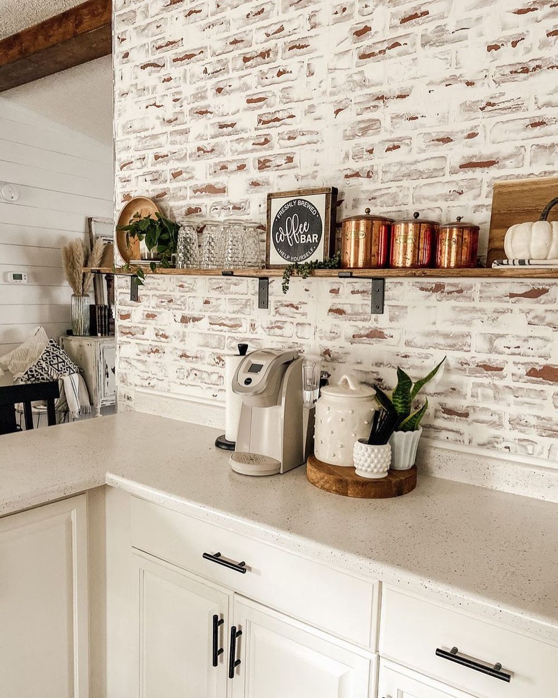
> Give me a length estimate for the white ceramic canister located at <342, 420>. Tell me briefly.
26 cm or so.
> Determine whether the copper canister located at <364, 241> is narrower than 6.6 cm. Write 1 for yes and 0 for no.
0
> Whats the length of the white coffee maker
Tell me briefly.
It measures roughly 38 cm.
> Sanity check: how long is the round wooden tray located at <359, 484> really? Tell me briefly.
My estimate is 31 cm.
> Let's figure out how wide the white ceramic canister located at <342, 420> is. Tell me briefly.
The white ceramic canister located at <342, 420>: about 16 cm.
> the white coffee maker, width
Tell me briefly.
It's about 21 cm across.
> Next, the distance between the copper canister located at <364, 241> and the white ceramic canister located at <342, 420>. Tell me briefly.
They're about 53 cm apart.
